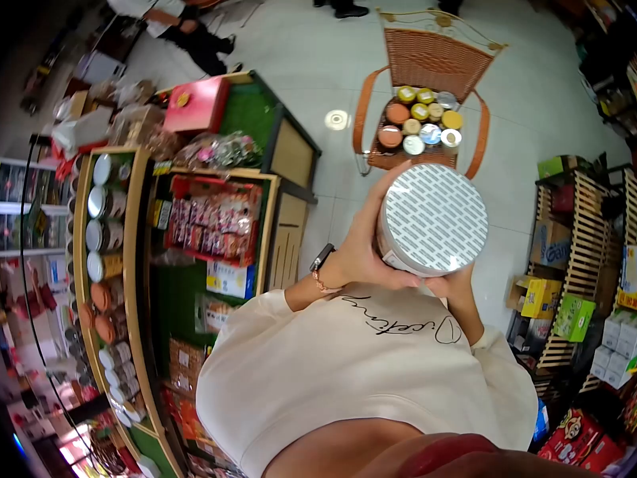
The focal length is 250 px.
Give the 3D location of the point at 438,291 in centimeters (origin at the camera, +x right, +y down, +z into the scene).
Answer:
(11.0, 4.8, 20.3)

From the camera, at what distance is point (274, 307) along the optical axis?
387 millimetres

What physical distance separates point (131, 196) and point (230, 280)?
20.77 inches

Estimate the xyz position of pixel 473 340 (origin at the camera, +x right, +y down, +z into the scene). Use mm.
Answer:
(243, 162, 306)

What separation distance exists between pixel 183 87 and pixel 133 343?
1201 millimetres

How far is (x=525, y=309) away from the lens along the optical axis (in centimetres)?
99.0

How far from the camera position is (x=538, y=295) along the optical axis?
0.949m

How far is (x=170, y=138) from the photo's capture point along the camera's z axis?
37.10 inches

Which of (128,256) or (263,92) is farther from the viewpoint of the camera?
(263,92)

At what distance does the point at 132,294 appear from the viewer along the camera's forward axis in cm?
61.5

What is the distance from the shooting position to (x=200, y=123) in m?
0.958

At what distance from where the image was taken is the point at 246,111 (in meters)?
1.023

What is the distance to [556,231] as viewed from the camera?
0.961 metres

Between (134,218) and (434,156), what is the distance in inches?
46.52

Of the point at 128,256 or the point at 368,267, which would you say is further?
the point at 128,256

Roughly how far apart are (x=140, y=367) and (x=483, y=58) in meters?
1.670

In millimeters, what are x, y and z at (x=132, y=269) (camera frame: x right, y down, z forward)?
(-601, 96, 609)

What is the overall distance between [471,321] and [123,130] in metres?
1.939

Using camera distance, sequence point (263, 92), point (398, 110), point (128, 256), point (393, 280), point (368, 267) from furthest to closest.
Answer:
point (263, 92) → point (398, 110) → point (128, 256) → point (368, 267) → point (393, 280)

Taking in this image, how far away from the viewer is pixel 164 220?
33.90 inches

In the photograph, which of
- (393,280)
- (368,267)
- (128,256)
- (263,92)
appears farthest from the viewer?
(263,92)

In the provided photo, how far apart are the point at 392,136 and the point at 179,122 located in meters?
1.000
